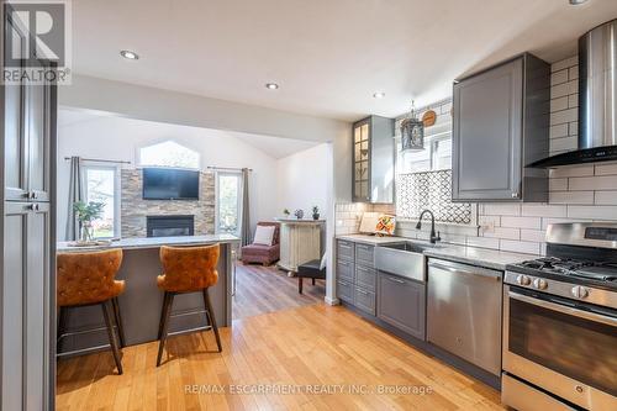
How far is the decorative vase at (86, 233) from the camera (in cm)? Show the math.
Edge pixels: (86, 221), (84, 242)
True size: about 18.6 cm
Size in the image = sqrt((86 - 84)^2 + (242 - 221)^2) = 21 px
Focal length: about 290 px
Depth = focal length * true size / size in the image = 290 * 18.6 / 21 = 256.9 cm
